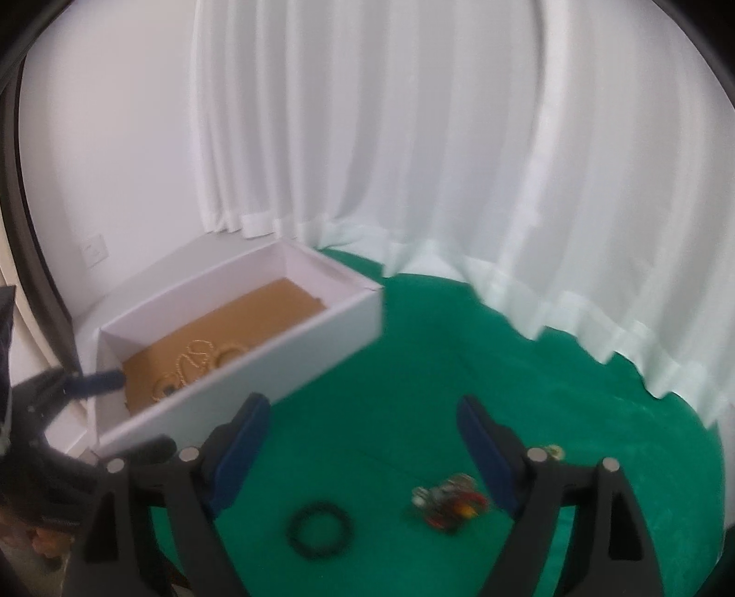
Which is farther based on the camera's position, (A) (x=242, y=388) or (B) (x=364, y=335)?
(B) (x=364, y=335)

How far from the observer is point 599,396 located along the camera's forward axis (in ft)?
1.15

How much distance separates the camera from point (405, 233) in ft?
1.98

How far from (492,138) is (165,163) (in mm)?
996

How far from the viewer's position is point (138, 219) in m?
0.71

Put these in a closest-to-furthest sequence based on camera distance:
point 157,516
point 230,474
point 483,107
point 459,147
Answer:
point 230,474 < point 157,516 < point 483,107 < point 459,147

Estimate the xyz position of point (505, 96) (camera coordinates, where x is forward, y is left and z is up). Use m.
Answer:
(0.369, -0.246, 0.365)

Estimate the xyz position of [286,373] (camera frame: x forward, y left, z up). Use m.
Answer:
(0.368, 0.111, -0.102)

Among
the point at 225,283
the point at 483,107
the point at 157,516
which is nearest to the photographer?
the point at 157,516

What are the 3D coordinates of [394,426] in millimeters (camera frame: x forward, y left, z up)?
(350, -36, -168)

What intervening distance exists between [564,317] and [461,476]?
0.39 metres

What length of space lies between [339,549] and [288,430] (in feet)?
0.57

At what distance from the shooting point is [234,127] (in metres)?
0.69

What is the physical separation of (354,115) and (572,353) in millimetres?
664

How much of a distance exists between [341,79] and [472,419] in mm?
695

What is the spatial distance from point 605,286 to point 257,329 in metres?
0.67

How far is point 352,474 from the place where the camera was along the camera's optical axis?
0.29 m

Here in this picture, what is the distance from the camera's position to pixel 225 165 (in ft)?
2.64

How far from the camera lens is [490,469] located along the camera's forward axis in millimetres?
74

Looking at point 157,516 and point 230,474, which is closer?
point 230,474

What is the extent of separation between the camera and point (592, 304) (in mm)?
424

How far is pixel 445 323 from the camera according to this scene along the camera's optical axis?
0.52 metres

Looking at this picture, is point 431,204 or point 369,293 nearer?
point 369,293
